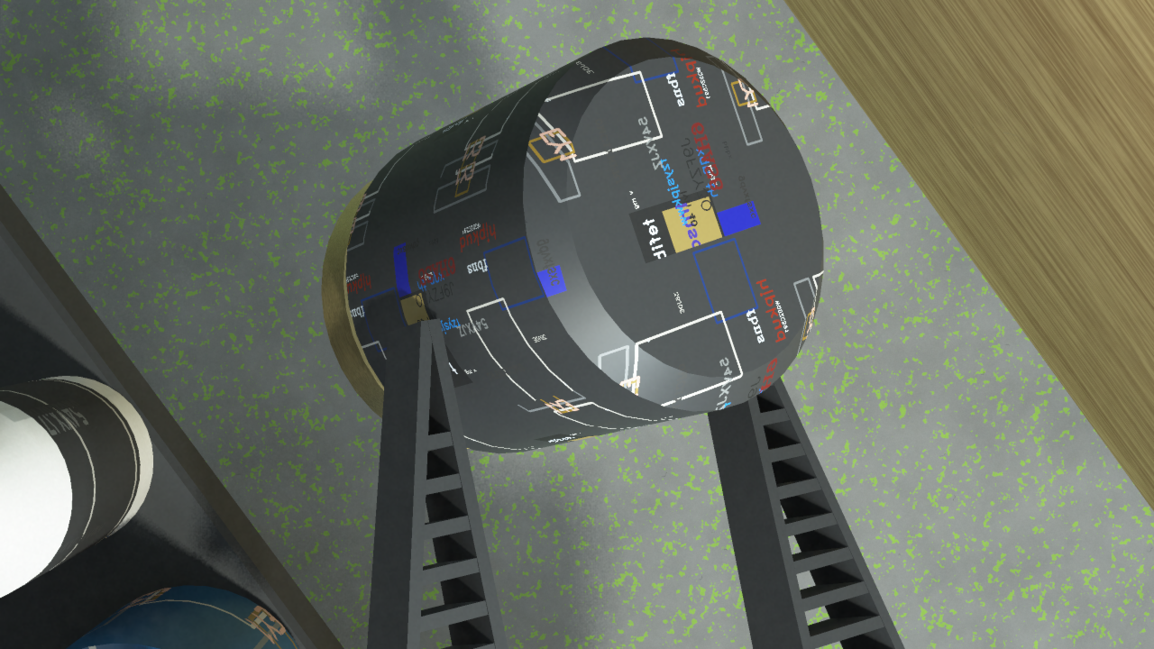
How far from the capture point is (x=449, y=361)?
1.233 feet

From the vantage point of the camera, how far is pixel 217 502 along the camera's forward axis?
1.639 ft

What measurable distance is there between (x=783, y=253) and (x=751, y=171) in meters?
0.018

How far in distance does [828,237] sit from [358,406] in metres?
0.325

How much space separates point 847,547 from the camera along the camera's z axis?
42.2cm

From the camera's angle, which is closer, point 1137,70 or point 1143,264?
point 1137,70

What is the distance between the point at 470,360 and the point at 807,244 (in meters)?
0.075

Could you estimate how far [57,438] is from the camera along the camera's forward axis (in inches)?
16.25

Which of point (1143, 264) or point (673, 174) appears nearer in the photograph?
point (673, 174)

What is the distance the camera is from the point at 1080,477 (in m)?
1.162

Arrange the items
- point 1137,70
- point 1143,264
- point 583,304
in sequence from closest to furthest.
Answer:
point 583,304
point 1137,70
point 1143,264

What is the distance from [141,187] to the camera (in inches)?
45.54

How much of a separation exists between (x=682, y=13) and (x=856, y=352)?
248 millimetres

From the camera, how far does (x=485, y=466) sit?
1162 mm

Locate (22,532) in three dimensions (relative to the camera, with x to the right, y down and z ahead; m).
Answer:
(-0.120, 0.045, 0.388)

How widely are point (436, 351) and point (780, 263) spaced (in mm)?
73

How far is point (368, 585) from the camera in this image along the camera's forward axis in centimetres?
116.5

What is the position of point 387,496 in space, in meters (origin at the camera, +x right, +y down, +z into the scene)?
(-0.039, 0.035, 0.366)

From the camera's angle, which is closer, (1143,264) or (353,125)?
(1143,264)

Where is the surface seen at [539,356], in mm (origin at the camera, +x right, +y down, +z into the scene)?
(-7, 6, 354)

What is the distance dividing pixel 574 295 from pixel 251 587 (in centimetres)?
19.1

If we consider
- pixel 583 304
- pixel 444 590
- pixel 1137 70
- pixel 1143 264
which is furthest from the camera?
pixel 1143 264

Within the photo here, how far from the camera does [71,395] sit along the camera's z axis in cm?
45.2
